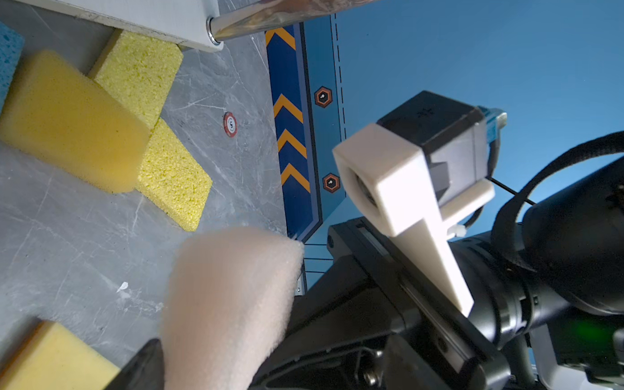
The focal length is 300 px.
### How far is the surface at x=370, y=340 from the surface at x=456, y=290? Round it.
4 cm

### Depth-wise, the surface at x=347, y=356 or the surface at x=567, y=7: which comes first?
The surface at x=347, y=356

### At what distance from the camera does the surface at x=370, y=340 appear? Round it.
14 cm

### What depth does the camera see the surface at x=310, y=342 at? Round it.
14 cm

### does the surface at x=456, y=290 exceed 30 cm in distance from the camera
No

### Which is farther away in this picture, the surface at x=585, y=52 or the surface at x=60, y=248?
The surface at x=585, y=52

### Kindly provide the distance between the surface at x=567, y=7 and the surface at x=310, y=342. Round it.
74 cm

